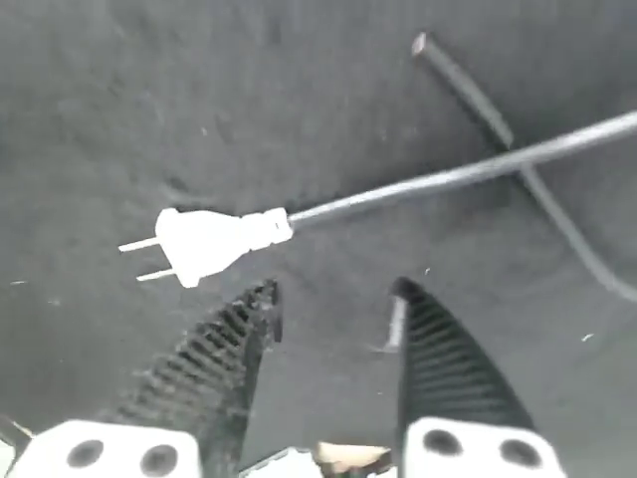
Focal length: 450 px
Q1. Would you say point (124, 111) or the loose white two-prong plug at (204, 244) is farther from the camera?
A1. The loose white two-prong plug at (204, 244).

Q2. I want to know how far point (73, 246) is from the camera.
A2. 15.7 cm.

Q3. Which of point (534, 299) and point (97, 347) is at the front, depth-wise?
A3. Point (534, 299).

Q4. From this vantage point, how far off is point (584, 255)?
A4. 14.9 cm.

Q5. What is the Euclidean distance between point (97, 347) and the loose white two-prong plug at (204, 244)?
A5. 7.9 cm.

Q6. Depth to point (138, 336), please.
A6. 18.3 cm.

